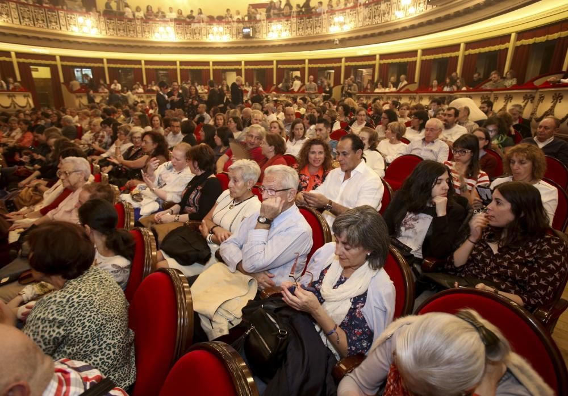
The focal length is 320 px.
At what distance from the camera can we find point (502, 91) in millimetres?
7398

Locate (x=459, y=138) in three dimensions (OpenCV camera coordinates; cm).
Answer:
(167, -56, 307)

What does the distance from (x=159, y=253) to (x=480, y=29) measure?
1270 cm

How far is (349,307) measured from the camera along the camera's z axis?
144cm

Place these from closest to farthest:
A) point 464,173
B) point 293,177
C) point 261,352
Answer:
point 261,352, point 293,177, point 464,173

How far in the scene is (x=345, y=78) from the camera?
17297 mm

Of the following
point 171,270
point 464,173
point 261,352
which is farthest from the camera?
point 464,173

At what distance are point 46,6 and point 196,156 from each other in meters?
18.0

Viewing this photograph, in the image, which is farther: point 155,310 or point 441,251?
point 441,251

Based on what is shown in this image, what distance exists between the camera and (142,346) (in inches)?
53.1

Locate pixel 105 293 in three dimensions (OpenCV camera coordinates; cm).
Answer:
(-71, 38, 127)

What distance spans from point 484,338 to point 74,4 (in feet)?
74.6

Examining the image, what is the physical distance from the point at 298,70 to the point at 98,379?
2002 cm

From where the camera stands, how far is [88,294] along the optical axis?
1235mm

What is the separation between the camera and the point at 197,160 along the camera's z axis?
9.73 ft

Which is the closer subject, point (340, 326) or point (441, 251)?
point (340, 326)

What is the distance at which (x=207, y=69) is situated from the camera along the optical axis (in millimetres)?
20484

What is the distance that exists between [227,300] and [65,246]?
78 cm

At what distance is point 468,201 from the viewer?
2.37 meters

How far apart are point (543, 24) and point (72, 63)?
67.5ft

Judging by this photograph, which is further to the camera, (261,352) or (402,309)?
(402,309)

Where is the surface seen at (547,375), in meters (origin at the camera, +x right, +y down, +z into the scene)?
(0.84, 0.57, 1.03)

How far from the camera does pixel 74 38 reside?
1622cm
